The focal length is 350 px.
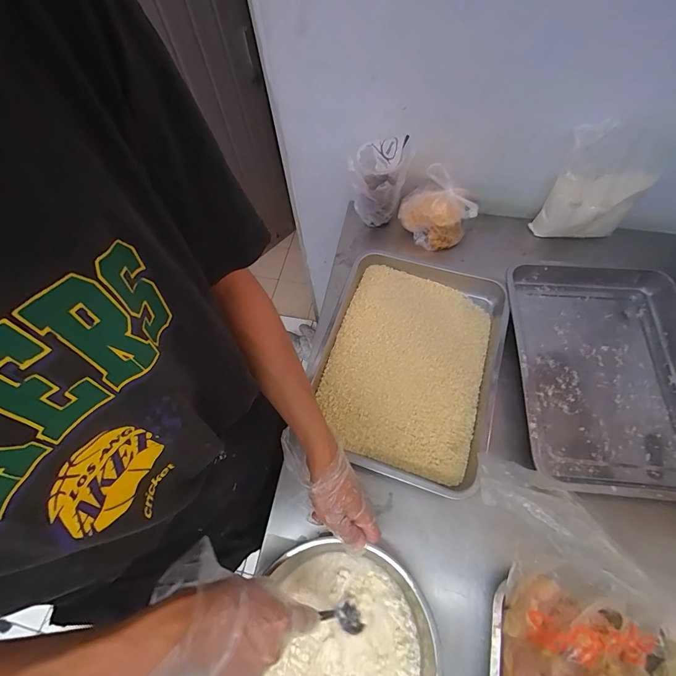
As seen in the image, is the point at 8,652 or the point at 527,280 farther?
the point at 527,280

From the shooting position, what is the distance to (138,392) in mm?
228

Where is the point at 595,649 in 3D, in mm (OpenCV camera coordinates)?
(281, 340, 381)

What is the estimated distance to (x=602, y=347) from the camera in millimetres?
609

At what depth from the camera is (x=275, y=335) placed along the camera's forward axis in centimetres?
40.5

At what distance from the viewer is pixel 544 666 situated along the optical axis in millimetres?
397

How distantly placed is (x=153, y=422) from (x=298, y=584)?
0.344m

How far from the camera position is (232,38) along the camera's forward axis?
1071mm

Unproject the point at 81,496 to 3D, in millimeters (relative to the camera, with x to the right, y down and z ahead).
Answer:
(-166, 103, 227)

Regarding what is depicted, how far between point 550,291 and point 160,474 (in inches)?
27.22

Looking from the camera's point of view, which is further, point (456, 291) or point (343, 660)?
point (456, 291)

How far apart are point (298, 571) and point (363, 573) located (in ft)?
0.286

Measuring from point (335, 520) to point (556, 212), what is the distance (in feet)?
2.204

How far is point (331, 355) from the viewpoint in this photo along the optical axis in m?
0.601

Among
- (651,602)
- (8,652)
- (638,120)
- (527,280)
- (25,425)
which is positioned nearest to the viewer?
(25,425)

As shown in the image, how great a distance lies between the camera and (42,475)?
0.638 ft

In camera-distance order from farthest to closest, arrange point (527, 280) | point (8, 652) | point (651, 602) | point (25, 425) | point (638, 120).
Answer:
point (527, 280)
point (638, 120)
point (651, 602)
point (8, 652)
point (25, 425)

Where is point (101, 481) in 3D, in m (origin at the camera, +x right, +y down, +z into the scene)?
(-0.163, 0.098, 0.240)

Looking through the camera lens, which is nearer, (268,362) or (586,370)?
(268,362)

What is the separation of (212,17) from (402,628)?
154.7 centimetres

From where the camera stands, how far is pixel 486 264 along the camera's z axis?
2.236 ft

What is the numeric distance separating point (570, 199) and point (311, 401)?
595mm

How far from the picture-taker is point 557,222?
674 mm
